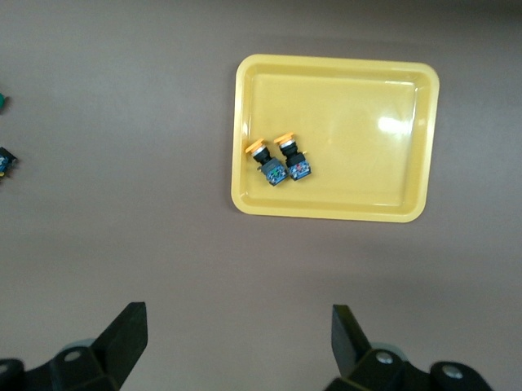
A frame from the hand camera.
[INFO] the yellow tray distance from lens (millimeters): 550
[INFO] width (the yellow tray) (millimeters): 340
